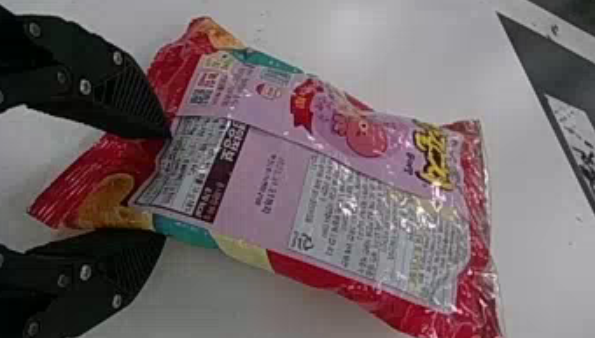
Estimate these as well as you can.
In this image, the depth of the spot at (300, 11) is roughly 37.1 cm.
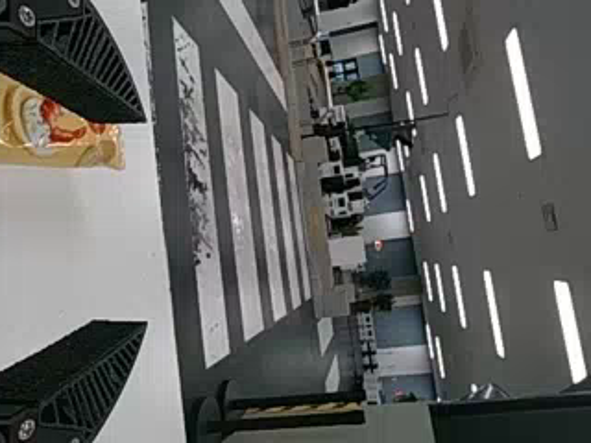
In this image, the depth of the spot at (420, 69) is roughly 866.7 cm.
